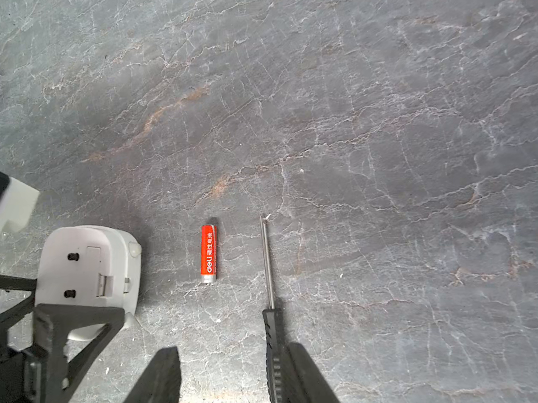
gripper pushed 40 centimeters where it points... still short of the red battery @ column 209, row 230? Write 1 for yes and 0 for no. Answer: 0
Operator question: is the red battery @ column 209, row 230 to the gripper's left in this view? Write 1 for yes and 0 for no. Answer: 1
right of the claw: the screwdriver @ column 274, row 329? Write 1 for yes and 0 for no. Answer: 1
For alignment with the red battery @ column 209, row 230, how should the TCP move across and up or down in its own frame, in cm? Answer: left by 2.1 centimeters, then down by 4.4 centimeters
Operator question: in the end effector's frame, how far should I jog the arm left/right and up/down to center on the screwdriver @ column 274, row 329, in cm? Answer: right by 3.3 centimeters, then down by 8.8 centimeters
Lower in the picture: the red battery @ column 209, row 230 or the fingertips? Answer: the fingertips
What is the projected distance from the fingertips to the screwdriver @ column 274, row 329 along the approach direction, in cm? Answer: 9.4 centimeters
